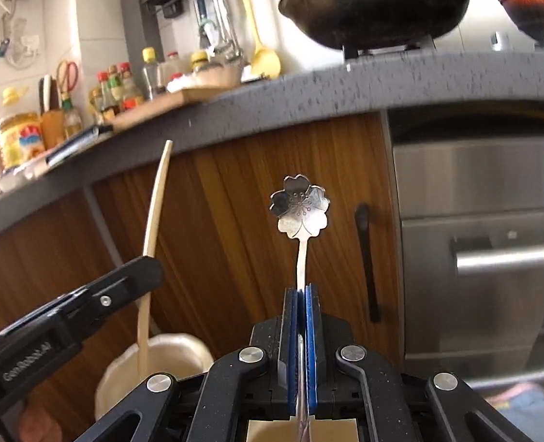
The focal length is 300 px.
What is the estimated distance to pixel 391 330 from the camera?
34.2 cm

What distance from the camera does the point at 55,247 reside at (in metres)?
0.39

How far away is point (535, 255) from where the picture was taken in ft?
0.65

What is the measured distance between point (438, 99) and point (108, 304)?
263 mm

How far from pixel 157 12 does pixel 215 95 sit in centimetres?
88.8

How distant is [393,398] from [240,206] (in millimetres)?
303

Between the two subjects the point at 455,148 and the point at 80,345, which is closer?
the point at 80,345

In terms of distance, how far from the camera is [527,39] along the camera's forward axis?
46.5cm

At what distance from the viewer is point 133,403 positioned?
0.06 m

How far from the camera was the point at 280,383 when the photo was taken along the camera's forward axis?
0.07 meters

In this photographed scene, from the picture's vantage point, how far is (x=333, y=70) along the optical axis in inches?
8.65

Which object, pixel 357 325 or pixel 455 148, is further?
pixel 357 325

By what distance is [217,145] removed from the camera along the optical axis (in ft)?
1.06

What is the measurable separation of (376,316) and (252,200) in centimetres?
20.4

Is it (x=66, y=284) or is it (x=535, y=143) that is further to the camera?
(x=66, y=284)

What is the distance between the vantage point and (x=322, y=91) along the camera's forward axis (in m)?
0.23

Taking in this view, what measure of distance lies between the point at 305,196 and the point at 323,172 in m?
0.17

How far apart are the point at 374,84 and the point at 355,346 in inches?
8.13

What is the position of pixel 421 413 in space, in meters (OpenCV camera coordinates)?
(0.037, 0.050, 0.058)

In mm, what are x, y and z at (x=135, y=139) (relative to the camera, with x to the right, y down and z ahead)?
(-170, -100, 331)

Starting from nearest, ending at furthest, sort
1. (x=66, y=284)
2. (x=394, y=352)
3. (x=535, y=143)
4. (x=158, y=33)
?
(x=535, y=143) < (x=394, y=352) < (x=66, y=284) < (x=158, y=33)

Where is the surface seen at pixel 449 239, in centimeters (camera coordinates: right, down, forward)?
(18.3, 1.9, 26.9)

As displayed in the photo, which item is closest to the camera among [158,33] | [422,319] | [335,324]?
[335,324]
